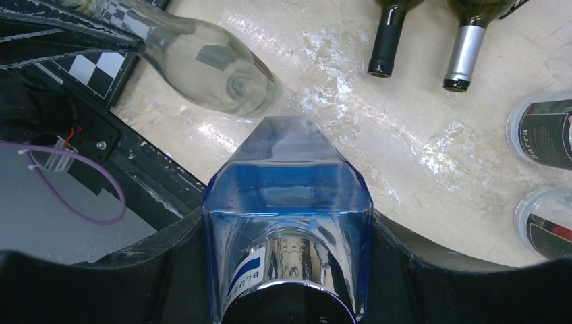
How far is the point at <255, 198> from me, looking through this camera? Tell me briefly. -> The point at <255, 198> appears at a camera distance of 109 mm.
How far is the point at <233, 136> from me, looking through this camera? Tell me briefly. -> The point at <233, 136> appears at a camera distance of 444 mm.
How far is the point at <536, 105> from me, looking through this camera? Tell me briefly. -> The point at <536, 105> appears at a camera distance of 335 mm.
